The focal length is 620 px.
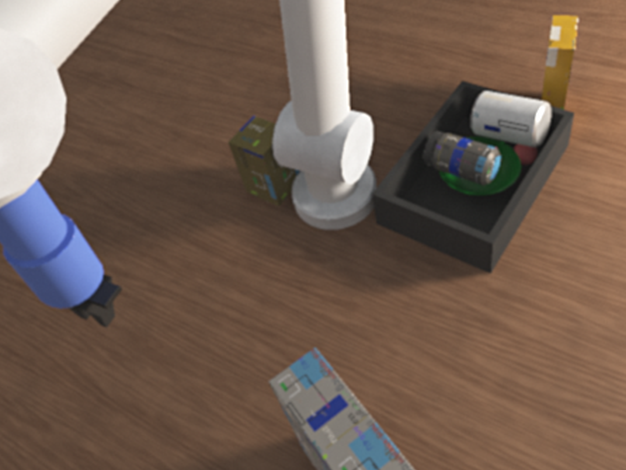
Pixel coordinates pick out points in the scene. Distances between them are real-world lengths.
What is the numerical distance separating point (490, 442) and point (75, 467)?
542 millimetres

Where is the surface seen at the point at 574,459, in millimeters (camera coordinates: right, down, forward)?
(311, 265, 754)

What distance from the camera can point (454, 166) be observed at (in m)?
0.968

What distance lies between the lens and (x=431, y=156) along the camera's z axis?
99.0 cm

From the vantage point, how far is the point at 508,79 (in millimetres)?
1177

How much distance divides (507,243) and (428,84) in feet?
1.351

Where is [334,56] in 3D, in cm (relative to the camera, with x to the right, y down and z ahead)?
(3.0, -24.2, 82.9)

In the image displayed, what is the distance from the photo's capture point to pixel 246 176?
3.493 feet

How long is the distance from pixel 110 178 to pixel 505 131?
0.730 m

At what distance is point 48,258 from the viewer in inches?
20.16

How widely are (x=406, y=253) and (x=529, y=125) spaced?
10.91 inches

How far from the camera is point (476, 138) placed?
3.446 feet

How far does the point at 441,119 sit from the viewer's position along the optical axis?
1045mm

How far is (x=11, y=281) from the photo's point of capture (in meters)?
1.078

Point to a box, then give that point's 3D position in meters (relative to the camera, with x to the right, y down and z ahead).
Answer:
[355, 459], at (0.040, 0.206, 0.590)
